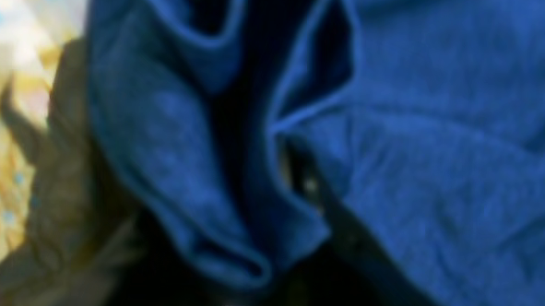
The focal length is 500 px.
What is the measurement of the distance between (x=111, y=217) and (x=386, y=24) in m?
0.122

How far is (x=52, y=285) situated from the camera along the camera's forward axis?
15.5 centimetres

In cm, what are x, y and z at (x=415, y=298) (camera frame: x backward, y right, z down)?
(-7.4, 2.1, 2.2)

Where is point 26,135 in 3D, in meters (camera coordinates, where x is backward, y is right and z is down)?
(-0.154, -0.076, -0.005)

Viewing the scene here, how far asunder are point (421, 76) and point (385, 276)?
139 millimetres

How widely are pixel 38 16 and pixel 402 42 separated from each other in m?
0.128

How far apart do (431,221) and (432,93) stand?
52mm

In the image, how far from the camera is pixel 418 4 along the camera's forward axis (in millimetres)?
200

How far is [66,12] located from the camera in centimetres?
16.0

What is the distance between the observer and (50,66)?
0.157 m

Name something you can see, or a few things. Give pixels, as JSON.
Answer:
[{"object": "T-shirt", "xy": [534, 94]}]

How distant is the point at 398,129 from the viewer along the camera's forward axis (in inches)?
7.78

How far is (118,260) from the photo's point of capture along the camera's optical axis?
0.266ft

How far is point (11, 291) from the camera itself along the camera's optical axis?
15.0 cm

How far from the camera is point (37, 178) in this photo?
0.507ft
